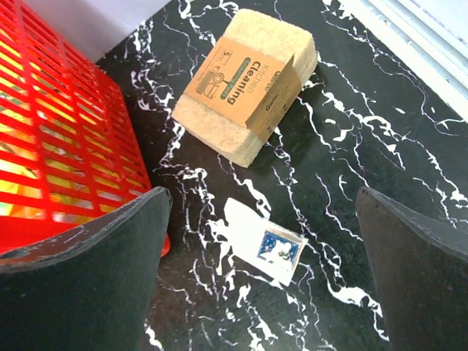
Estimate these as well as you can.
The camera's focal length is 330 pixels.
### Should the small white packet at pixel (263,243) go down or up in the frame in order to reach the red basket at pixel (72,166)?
up

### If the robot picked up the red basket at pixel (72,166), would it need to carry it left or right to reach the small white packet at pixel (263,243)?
right

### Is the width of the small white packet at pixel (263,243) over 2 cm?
yes

